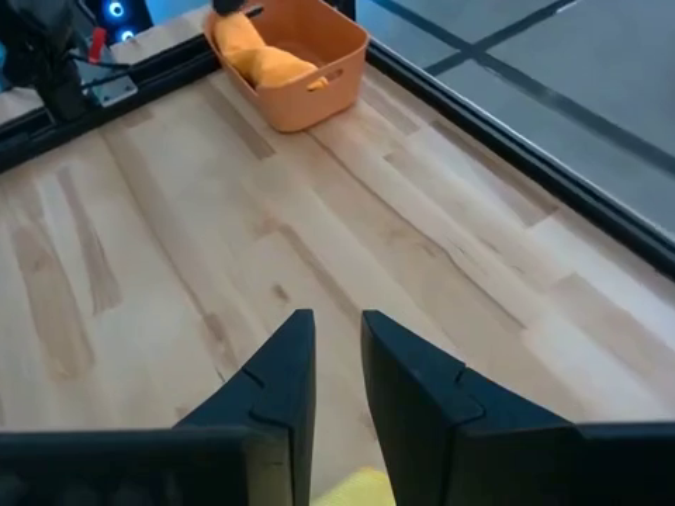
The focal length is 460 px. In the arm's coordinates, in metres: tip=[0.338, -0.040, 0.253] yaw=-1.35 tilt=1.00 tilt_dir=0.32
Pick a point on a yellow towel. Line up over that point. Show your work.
Yellow towel: pixel (360, 485)
Where the gripper would land: (375, 497)
Offset right in the picture ≈ -0.010 m
Offset up in the picture ≈ 0.007 m
Picture right, in the arm's axes = (cos(yaw), sin(yaw)) = (cos(-1.35), sin(-1.35)) = (0.219, -0.976)
Picture up, in the arm's axes = (-sin(yaw), cos(yaw)) = (0.976, 0.219)
Move = offset right * picture right + offset up * picture up = -0.010 * (0.219, -0.976) + 0.007 * (0.976, 0.219) = (0.005, 0.011) m
New position = tip + move = (0.338, -0.040) + (0.005, 0.011) = (0.343, -0.029) m
Length of the move = sqrt(0.005^2 + 0.011^2) = 0.012 m
Lined up before moving (within 0.02 m)? 0.012 < 0.02, so yes
